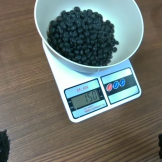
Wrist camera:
Depth reading at the bowl at (130, 41) in metres? Reply in plain English. Answer: In this image, the depth of the bowl at (130, 41) is roughly 0.274 m.
Let me know the depth of the spot at pixel (136, 129). Use metres. Reply in plain English. Answer: The depth at the spot at pixel (136, 129) is 0.310 m.
Say the depth of the spot at pixel (102, 97). Use metres. Reply in plain English. Answer: The spot at pixel (102, 97) has a depth from the camera of 0.298 m.
Tell me the distance from the viewpoint to the spot at pixel (48, 133). Use metres. Reply in plain English. Answer: The range from the camera to the spot at pixel (48, 133) is 0.284 m.
how far between the spot at pixel (78, 19) and the bowl at (130, 41)
Use metres. Reply in plain English. Answer: The Euclidean distance from the spot at pixel (78, 19) to the bowl at (130, 41) measures 0.100 m.
For this image, determine the depth of the spot at pixel (79, 128). Use metres. Reply in plain English. Answer: By my estimate, the spot at pixel (79, 128) is 0.294 m from the camera.
Compute the depth of the spot at pixel (60, 135) in camera coordinates. Use metres. Reply in plain English. Answer: The camera is separated from the spot at pixel (60, 135) by 0.286 m.
